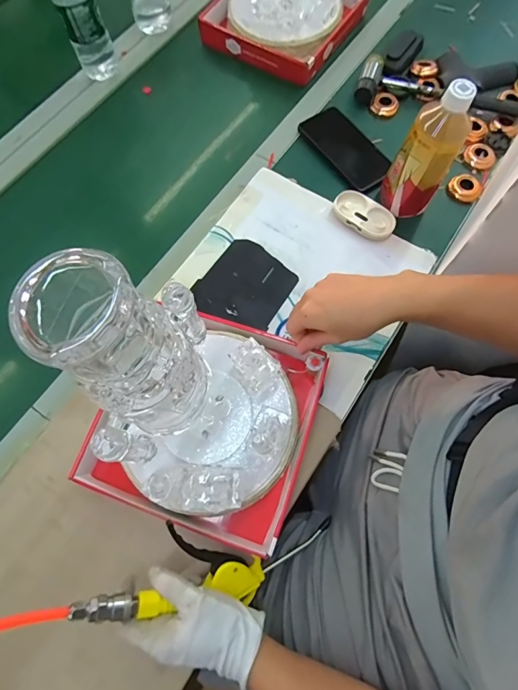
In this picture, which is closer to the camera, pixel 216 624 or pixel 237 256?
pixel 216 624

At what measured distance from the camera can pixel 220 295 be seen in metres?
0.55

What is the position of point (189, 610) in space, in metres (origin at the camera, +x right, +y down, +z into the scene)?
(-0.065, 0.247, 0.357)

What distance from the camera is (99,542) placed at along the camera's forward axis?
17.44 inches

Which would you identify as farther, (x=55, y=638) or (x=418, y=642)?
(x=55, y=638)

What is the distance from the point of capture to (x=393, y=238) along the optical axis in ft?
1.85

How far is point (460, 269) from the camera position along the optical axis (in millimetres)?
451

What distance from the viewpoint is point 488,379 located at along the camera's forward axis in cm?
45.9

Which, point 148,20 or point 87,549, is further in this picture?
point 148,20

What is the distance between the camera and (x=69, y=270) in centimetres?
17.2

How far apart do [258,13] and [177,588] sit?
2.789ft

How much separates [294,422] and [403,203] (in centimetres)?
35.0

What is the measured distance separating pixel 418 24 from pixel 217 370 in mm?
761

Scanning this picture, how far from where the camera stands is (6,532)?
0.44 metres

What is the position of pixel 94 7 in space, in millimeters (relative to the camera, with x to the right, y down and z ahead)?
(-261, -534, 607)

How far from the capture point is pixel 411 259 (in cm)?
55.5

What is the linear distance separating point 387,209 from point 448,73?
30.5 cm

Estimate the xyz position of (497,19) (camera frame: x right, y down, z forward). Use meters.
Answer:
(0.454, -0.619, 0.729)

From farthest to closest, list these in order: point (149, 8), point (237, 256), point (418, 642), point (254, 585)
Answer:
point (149, 8)
point (237, 256)
point (254, 585)
point (418, 642)

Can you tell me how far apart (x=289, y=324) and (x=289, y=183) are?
28.2 centimetres

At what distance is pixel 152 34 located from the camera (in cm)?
73.9

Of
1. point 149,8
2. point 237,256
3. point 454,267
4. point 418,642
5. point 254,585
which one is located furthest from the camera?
point 149,8

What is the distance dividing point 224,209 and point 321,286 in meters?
0.26
